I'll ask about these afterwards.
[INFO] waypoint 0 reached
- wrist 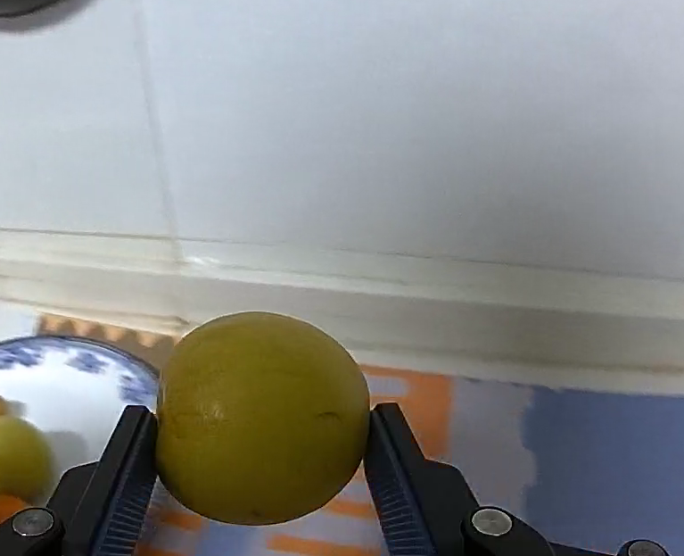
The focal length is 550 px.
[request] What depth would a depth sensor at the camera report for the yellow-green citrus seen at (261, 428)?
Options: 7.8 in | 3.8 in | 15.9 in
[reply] 3.8 in
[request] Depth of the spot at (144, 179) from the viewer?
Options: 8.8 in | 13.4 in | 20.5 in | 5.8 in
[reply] 13.4 in
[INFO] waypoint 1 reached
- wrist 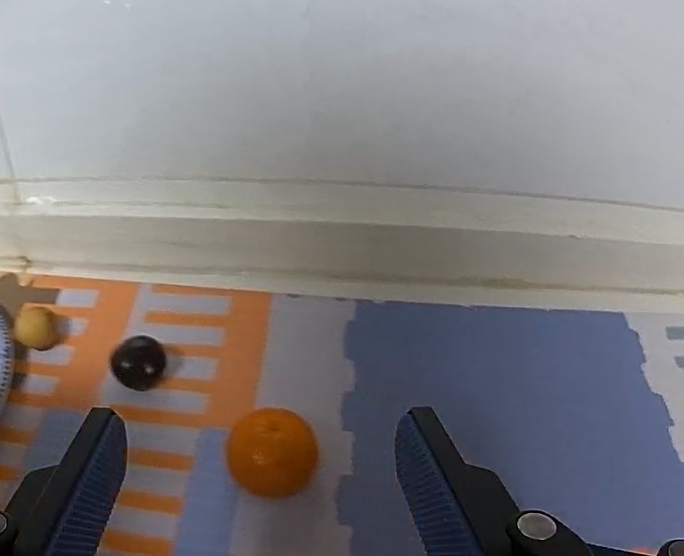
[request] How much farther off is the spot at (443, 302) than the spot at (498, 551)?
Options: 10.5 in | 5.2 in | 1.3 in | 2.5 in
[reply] 10.5 in
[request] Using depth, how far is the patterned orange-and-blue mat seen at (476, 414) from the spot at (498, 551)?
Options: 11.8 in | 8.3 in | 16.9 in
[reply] 8.3 in
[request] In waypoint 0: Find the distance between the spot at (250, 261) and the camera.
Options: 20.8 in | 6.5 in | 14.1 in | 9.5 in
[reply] 14.1 in
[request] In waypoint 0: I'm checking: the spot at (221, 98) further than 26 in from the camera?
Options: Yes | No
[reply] No
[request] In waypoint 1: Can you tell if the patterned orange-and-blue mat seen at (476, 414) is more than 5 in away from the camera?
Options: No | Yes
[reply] Yes
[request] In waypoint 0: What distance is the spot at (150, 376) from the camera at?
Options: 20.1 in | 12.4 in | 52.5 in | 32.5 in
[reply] 12.4 in
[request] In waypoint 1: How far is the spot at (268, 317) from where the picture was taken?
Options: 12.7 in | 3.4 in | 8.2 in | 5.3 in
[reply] 12.7 in
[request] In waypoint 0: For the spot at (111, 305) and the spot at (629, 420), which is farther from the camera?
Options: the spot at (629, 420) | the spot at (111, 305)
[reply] the spot at (111, 305)
